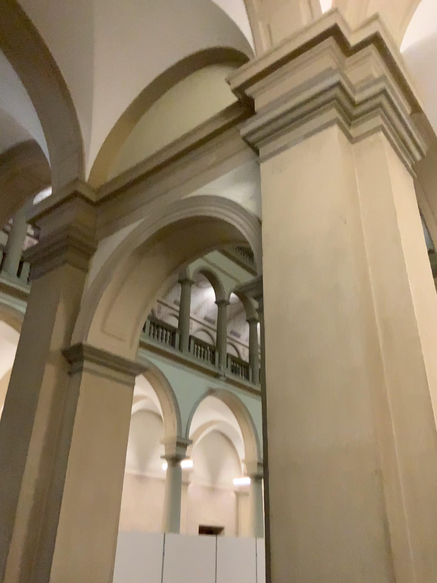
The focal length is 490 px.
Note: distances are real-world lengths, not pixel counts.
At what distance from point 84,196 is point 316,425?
3.41 m

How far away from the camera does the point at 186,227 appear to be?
13.4 ft

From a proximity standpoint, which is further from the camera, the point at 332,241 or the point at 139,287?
the point at 139,287

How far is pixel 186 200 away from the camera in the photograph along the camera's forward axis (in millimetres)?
3826

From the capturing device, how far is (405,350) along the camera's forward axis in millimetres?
2309

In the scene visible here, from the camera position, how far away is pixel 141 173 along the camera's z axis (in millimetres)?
4352

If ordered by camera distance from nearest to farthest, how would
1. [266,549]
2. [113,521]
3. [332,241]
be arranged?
[266,549] → [332,241] → [113,521]

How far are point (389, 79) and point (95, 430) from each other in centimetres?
337

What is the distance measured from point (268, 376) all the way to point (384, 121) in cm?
181

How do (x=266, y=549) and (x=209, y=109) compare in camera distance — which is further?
(x=209, y=109)

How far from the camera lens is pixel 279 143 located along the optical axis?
308 cm

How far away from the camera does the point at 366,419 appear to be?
208cm

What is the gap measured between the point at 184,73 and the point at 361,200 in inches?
108

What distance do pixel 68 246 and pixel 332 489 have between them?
3.33 meters

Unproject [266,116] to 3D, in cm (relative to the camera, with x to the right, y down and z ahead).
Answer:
(30, -113, 317)

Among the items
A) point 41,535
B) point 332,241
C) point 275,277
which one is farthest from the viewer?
point 41,535

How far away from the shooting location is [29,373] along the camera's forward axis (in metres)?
4.04

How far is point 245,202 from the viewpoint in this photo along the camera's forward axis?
3453mm

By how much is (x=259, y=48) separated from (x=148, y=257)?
1.91m

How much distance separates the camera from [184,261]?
173 inches

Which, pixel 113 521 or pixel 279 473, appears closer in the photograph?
pixel 279 473

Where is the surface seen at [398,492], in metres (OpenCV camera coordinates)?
(0.75, 0.84, 2.04)

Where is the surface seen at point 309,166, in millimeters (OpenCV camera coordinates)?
(532, -730, 2883)
